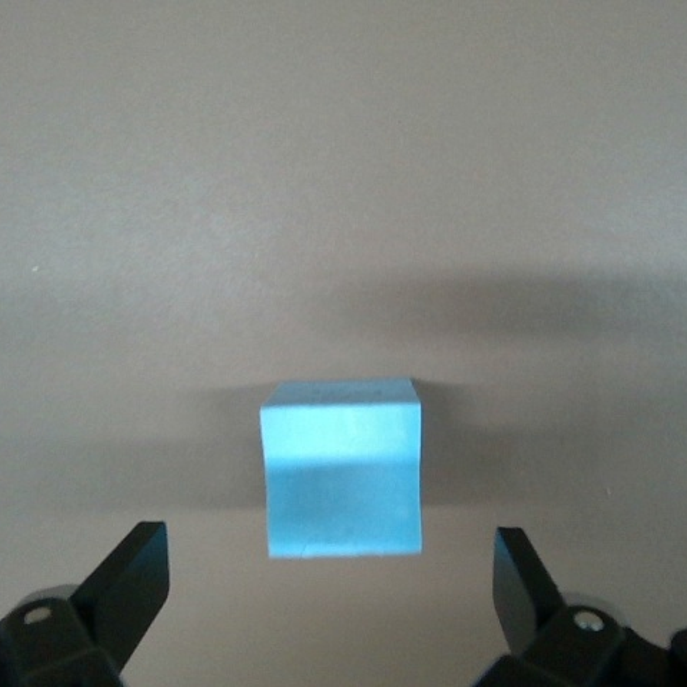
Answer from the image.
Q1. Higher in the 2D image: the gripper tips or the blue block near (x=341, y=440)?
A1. the blue block near (x=341, y=440)

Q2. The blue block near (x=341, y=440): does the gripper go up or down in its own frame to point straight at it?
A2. up

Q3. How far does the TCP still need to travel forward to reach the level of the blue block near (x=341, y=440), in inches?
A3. about 1.6 in

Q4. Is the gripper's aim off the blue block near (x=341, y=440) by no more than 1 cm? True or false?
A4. false

